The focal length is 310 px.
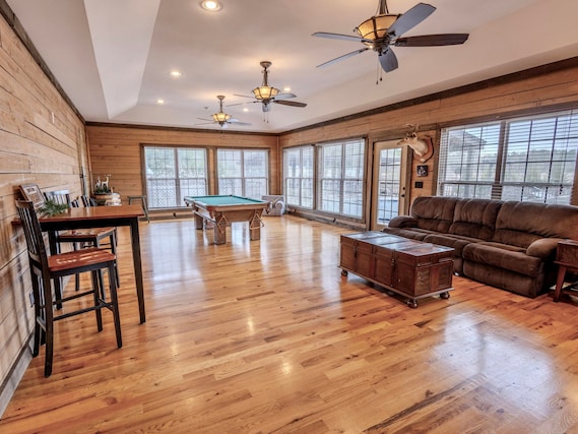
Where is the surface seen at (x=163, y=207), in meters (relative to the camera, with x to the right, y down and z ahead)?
(-3.68, -0.27, 8.85)

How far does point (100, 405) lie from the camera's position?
1.74 metres

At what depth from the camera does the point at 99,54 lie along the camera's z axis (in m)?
3.32

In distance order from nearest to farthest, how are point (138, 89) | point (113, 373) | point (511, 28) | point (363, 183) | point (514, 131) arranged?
1. point (113, 373)
2. point (511, 28)
3. point (514, 131)
4. point (138, 89)
5. point (363, 183)

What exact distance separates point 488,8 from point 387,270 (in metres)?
3.09

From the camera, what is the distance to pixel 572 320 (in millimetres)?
2864

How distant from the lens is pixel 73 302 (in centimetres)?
307

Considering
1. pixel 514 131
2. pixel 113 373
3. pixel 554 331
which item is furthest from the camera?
pixel 514 131

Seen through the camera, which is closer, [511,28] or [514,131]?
[511,28]

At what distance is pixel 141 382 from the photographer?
193 cm

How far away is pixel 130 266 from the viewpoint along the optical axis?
166 inches

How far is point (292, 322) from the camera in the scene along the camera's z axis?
273 centimetres

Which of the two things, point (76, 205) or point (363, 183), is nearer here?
point (76, 205)

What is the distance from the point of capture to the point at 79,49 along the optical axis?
3.12m

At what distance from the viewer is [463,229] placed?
4.44 metres

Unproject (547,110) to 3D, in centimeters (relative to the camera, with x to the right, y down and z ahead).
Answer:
(319, -132, 397)

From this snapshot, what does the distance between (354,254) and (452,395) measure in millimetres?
2014

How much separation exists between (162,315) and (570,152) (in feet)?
16.2

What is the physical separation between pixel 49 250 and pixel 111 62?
7.81ft

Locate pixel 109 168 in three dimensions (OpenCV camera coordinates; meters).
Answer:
(-4.78, -1.30, 8.01)

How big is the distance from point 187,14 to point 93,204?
3476 millimetres

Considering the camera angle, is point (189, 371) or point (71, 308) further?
point (71, 308)

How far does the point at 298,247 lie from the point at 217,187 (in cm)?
487
